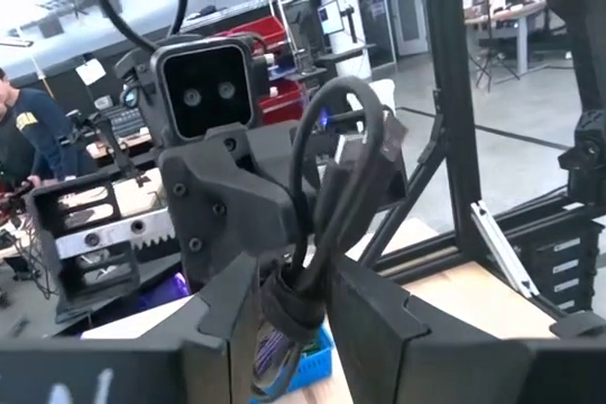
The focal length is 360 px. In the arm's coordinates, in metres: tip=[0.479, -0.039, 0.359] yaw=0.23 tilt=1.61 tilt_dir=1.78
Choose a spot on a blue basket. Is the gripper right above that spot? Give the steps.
Blue basket: pixel (315, 364)
Spot straight below the gripper: (297, 282)
Gap right in the picture ≈ -0.025 m, ignoring height (the point only appears right of the landing spot because of the viewpoint)
Gap up in the picture ≈ 0.289 m, ignoring height (the point only appears below the landing spot because of the viewpoint)
Picture right, in the arm's axes = (cos(yaw), sin(yaw)) = (cos(0.23), sin(0.23)) = (0.974, 0.228)
Picture up, in the arm's axes = (-sin(yaw), cos(yaw)) = (-0.228, 0.974)
Move = gap right × picture right + gap up × picture up = -0.025 × (0.974, 0.228) + 0.289 × (-0.228, 0.974) = (-0.090, 0.276) m
Goal = tip + move = (0.479, -0.039) + (-0.090, 0.276) = (0.389, 0.237) m
Distance to move = √((-0.090)² + 0.276²) = 0.290 m
Lined up (within 0.02 m)? 0.290 ≥ 0.02, so no
